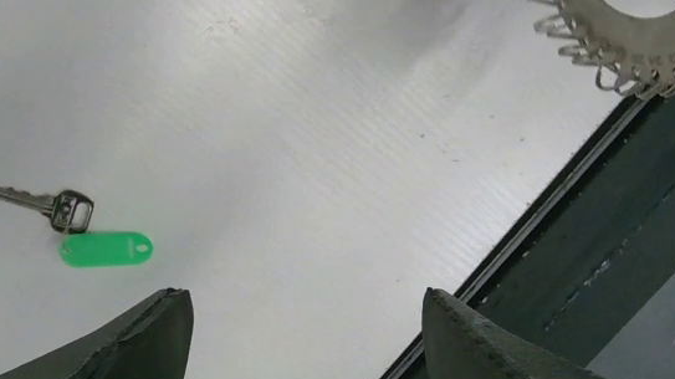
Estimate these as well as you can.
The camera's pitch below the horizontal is 66 degrees.
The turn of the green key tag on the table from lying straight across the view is 8 degrees.
